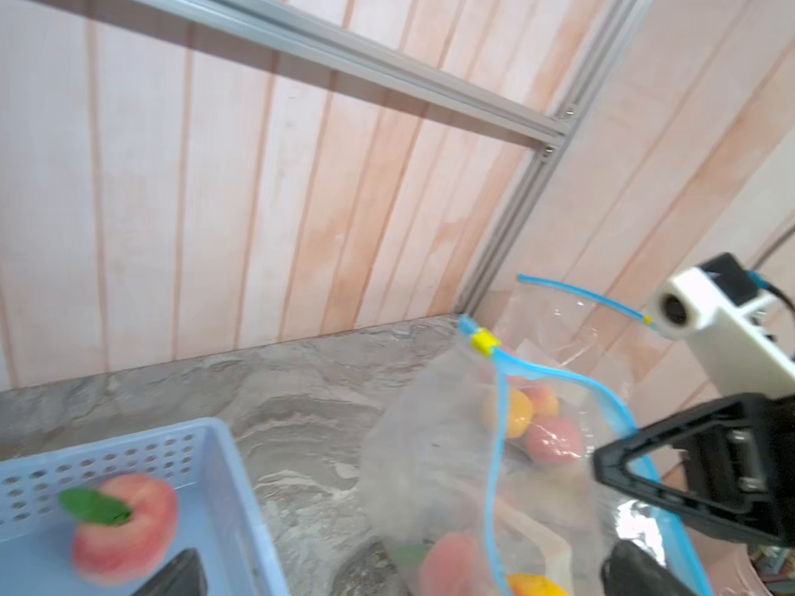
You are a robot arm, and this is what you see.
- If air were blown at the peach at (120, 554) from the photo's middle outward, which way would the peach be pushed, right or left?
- left
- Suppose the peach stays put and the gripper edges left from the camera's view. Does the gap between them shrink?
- yes
